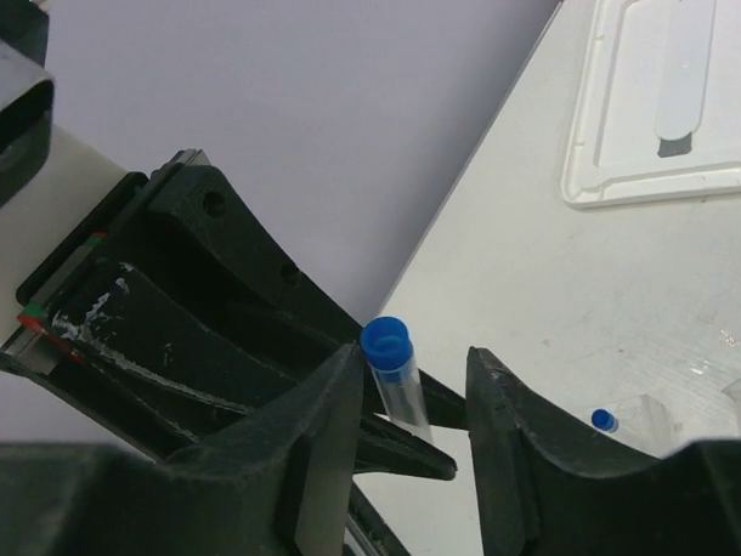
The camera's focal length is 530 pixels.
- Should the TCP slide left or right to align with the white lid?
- Right!
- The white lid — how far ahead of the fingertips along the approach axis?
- The white lid: 0.343m.
